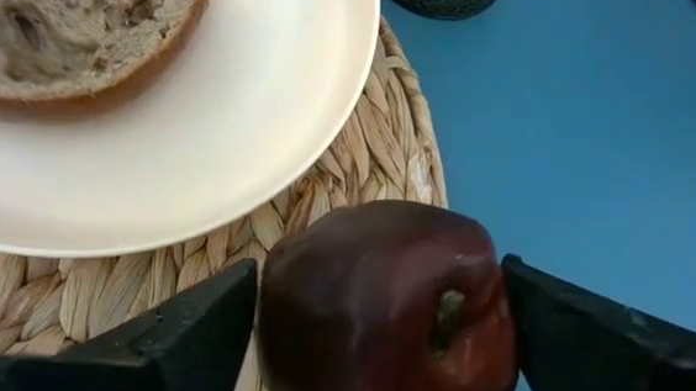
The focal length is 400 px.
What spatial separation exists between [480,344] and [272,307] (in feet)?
0.146

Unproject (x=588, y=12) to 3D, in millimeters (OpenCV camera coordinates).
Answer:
(127, -97, 216)

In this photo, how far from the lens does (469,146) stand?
181 mm

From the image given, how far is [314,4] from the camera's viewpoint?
146 millimetres

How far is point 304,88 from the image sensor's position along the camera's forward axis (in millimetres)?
143

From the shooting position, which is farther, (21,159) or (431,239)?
(21,159)

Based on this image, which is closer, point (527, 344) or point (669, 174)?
point (527, 344)

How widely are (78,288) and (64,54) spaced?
0.235 feet

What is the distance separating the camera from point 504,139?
0.613 ft

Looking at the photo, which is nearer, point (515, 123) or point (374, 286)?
point (374, 286)

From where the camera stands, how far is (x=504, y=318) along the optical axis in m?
0.085

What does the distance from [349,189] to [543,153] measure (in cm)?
10.0

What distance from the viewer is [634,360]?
62mm

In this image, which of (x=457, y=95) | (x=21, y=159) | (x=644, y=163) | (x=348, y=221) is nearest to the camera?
(x=348, y=221)

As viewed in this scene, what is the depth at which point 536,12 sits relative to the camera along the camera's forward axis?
0.207 metres

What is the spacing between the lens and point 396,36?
0.599 ft

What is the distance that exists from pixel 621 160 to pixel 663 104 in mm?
47

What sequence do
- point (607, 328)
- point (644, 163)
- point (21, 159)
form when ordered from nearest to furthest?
1. point (607, 328)
2. point (21, 159)
3. point (644, 163)

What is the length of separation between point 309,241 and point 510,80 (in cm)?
15.1

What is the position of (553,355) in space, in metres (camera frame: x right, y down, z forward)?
(0.042, 0.033, 0.081)

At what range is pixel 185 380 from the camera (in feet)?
0.214

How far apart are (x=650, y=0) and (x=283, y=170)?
238 mm

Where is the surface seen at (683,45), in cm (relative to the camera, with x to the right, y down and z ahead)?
(18.8, -8.4, 23.0)
